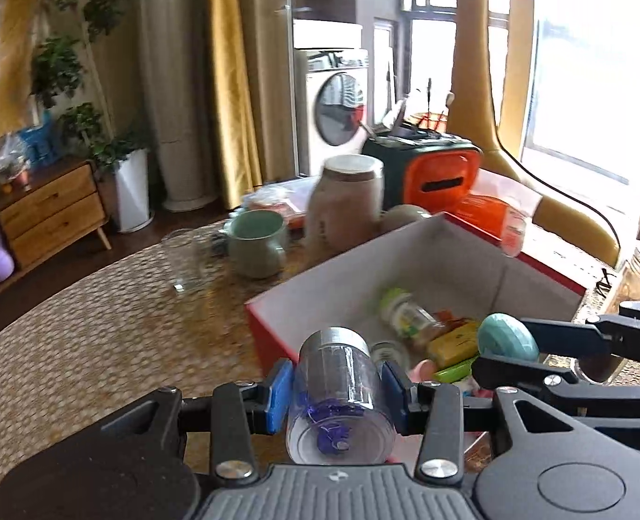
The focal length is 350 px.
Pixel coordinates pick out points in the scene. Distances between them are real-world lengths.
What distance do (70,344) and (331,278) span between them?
0.375 metres

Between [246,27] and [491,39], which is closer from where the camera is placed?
[491,39]

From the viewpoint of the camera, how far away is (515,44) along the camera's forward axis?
0.820 meters

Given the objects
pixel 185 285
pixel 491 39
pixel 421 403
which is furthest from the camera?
pixel 491 39

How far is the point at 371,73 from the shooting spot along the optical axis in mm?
2173

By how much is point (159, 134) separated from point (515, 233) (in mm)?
1627

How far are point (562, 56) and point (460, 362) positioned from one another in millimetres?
2565

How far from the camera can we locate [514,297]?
0.357 m

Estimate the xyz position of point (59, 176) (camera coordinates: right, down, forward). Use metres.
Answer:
(-1.119, -0.377, 1.164)

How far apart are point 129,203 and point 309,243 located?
1.388 meters

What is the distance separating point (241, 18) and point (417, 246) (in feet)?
4.942

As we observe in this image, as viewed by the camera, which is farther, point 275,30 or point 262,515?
point 275,30

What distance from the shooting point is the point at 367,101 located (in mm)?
2230

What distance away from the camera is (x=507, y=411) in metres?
0.073

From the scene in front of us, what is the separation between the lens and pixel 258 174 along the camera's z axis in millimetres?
1714

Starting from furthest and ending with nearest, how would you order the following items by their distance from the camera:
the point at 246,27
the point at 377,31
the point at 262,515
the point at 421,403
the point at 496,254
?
the point at 377,31 → the point at 246,27 → the point at 496,254 → the point at 421,403 → the point at 262,515

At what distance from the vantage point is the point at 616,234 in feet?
2.398

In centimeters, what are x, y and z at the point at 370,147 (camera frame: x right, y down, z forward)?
(8.3, -18.9, 56.2)

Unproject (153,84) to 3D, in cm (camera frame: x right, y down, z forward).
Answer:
(-79.8, -84.1, 138.4)

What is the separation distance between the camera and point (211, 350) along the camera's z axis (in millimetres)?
383

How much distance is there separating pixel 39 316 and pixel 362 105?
2123mm

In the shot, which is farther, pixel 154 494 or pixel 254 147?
pixel 254 147

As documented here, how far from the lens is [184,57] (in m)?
1.332
